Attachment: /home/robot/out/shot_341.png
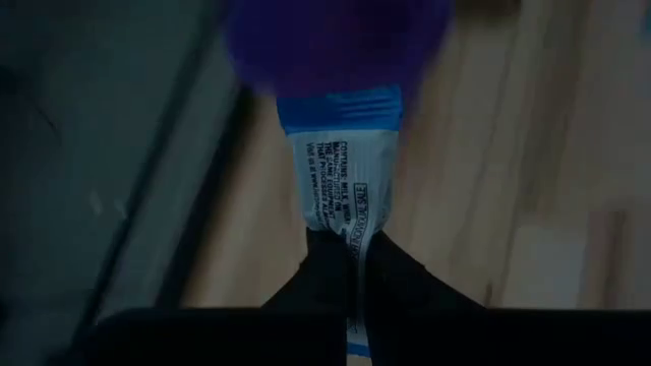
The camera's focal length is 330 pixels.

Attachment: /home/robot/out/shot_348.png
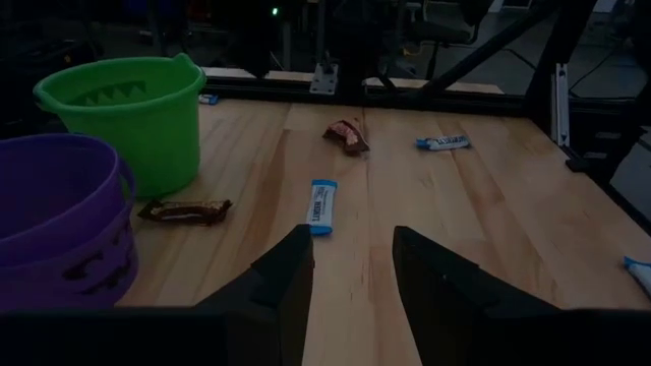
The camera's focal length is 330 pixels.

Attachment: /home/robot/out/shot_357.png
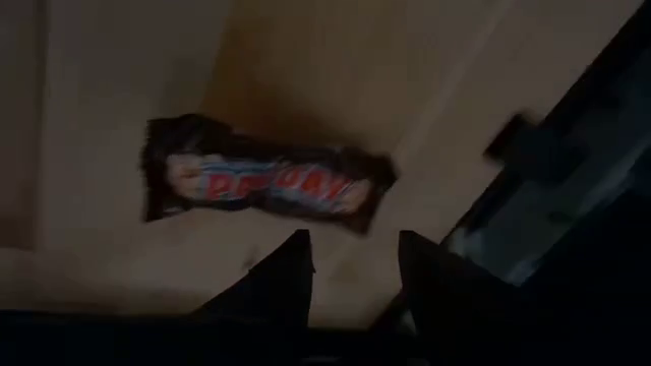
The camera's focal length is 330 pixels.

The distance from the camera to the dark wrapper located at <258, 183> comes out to 131mm.
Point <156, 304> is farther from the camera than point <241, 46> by 74mm.
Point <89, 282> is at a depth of 172mm.
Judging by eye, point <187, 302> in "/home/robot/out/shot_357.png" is 201mm from the camera.
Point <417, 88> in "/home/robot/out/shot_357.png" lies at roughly 150mm from the camera.
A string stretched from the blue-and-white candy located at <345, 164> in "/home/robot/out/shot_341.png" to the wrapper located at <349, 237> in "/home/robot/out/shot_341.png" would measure 20mm.
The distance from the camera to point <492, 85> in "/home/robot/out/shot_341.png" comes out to 282mm.
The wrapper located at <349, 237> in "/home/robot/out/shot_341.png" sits 90mm from the camera.
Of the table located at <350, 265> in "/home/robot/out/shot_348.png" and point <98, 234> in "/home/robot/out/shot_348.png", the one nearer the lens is point <98, 234> in "/home/robot/out/shot_348.png".
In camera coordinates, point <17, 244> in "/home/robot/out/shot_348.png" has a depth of 201mm.
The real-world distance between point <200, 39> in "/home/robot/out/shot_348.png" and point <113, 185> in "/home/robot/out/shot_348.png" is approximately 4080mm.
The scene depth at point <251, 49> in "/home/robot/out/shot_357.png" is 123mm.
